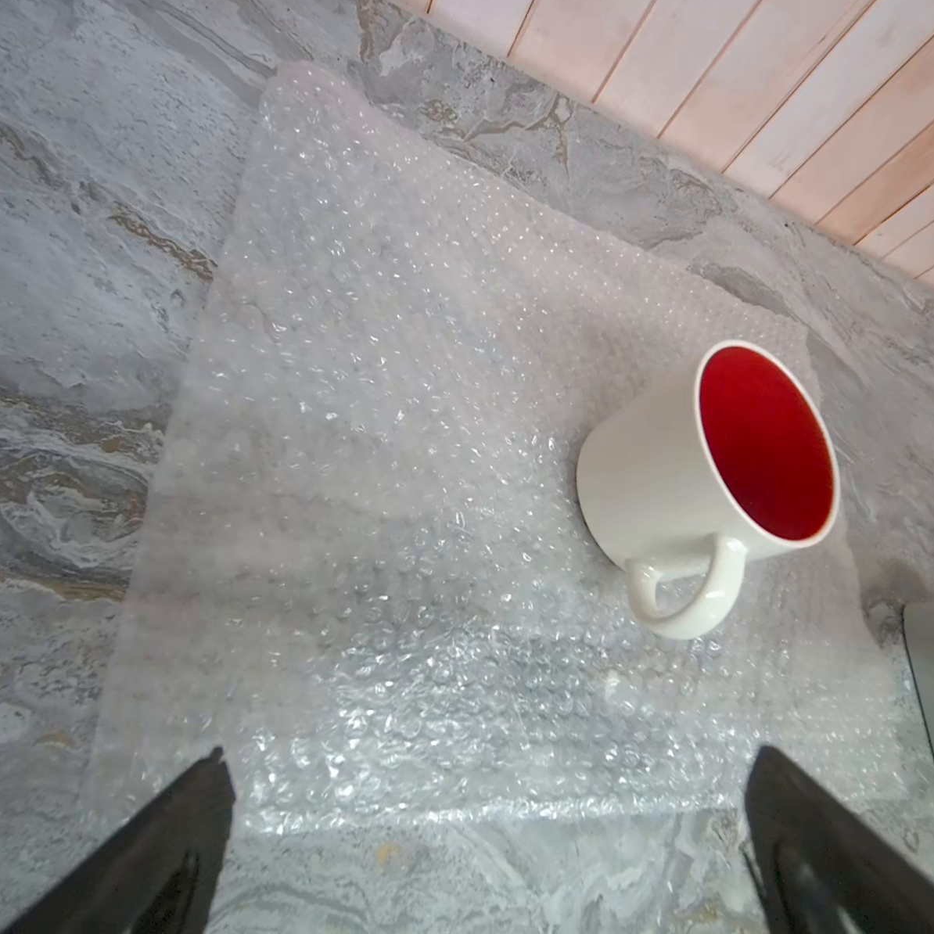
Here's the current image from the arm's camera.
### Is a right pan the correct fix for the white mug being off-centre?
Yes

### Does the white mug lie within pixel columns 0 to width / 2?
No

